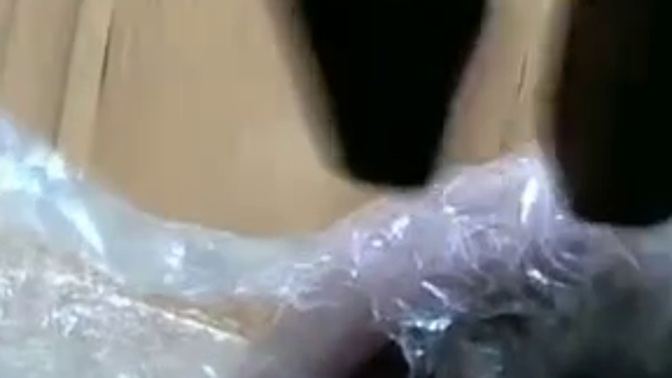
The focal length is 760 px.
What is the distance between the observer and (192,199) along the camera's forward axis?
0.529 ft

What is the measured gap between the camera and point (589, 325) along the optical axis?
0.092m

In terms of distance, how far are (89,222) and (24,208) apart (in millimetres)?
14

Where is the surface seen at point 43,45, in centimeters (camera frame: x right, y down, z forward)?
(-5.6, -2.8, 16.6)

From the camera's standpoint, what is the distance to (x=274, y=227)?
0.158 metres

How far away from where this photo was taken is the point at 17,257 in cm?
17.2

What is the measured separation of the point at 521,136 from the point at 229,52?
6.1cm

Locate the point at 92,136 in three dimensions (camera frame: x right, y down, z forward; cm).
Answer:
(-4.7, -1.0, 16.5)

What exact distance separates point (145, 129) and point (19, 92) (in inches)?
0.99

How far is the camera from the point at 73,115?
6.51 inches

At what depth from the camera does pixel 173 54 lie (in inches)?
6.43

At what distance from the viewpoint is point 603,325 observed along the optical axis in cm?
9.2

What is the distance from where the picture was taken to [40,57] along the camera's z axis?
16.6 cm

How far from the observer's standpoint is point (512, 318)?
3.65 inches

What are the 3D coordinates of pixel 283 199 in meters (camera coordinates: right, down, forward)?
(-0.010, 0.002, 0.158)
